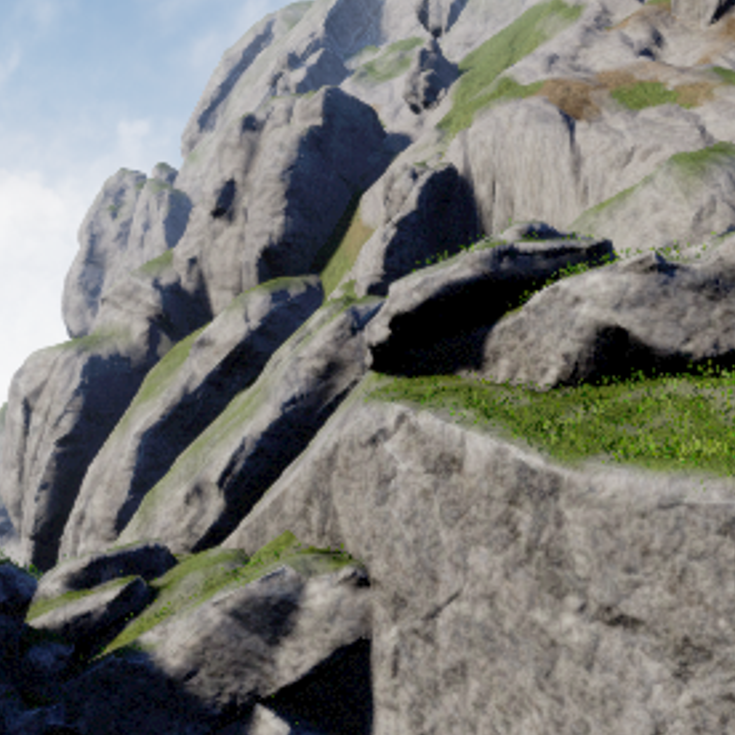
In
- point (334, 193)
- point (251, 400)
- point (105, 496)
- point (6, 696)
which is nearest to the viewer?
point (6, 696)

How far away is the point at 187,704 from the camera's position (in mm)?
31051

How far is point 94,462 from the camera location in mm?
63256

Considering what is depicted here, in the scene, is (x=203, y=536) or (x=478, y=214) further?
(x=478, y=214)

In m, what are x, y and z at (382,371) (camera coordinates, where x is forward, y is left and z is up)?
(36.83, -0.32, -0.08)

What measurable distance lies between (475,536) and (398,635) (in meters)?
5.28

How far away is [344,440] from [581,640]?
11.5 meters

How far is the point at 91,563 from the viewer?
3620cm

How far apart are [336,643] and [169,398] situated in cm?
3476

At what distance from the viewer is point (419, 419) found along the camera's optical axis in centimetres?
3046

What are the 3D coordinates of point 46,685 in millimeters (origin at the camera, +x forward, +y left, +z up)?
(29017, 11304, -11070)

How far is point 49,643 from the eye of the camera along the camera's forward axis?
29484 millimetres

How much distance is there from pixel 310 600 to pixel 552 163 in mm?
35032

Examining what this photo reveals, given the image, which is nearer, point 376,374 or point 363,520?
point 363,520

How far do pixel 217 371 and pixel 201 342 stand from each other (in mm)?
2602

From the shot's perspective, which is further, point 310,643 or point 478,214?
point 478,214

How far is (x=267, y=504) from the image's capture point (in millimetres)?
37800

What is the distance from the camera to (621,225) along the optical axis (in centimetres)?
4469

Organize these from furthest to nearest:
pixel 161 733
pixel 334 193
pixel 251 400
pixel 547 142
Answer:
pixel 334 193
pixel 547 142
pixel 251 400
pixel 161 733

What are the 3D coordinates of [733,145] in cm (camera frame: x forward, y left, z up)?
(4904, -1887, 1206)

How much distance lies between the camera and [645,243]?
43642 mm

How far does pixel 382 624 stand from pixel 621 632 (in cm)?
1050

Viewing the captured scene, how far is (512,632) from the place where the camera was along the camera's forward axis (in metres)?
26.7
